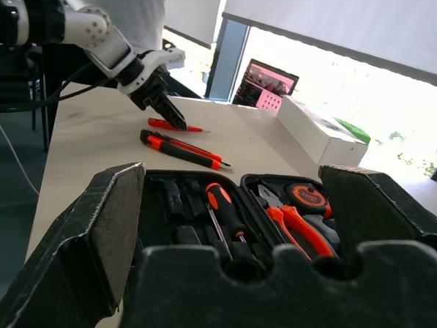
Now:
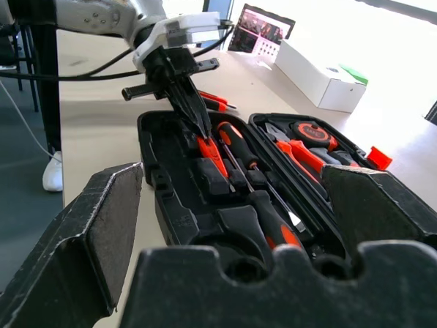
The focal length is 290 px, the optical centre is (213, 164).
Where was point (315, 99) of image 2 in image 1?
[315, 156]
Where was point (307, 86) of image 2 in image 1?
[307, 142]
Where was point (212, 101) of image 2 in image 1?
[205, 158]
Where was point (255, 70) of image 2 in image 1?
[254, 124]
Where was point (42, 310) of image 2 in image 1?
on the gripper
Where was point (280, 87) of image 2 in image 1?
[280, 143]
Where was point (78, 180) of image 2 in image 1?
hidden
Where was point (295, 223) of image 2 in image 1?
hidden
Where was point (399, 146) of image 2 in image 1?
hidden
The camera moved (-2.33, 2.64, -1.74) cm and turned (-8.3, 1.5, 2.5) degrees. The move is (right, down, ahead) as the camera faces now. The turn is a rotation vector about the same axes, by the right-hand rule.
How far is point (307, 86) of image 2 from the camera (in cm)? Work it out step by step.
In image 1: (307, 142)
Lens distortion: small
With the camera's turn undone = (307, 142) rotated by (8.3, -1.5, -2.5) degrees = (299, 95)
Shift in y = 95 - 86 = 9 px, too small to triangulate
Depth: about 62.3 cm
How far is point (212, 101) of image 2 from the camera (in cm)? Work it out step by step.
In image 1: (205, 158)
Lens distortion: small
With the camera's turn undone = (205, 158) rotated by (8.3, -1.5, -2.5) degrees = (196, 116)
Shift in x = 196 - 212 = -16 px
Pixels from centre = 196 - 213 = -17 px
Depth = (focal length * move right - pixels from centre * move ahead) / shift = (290 * (-2.33) - (-17) * (-1.74)) / (-16) = (-675.7 - 29.58) / (-16) = -705.28 / (-16) = 44.1 cm
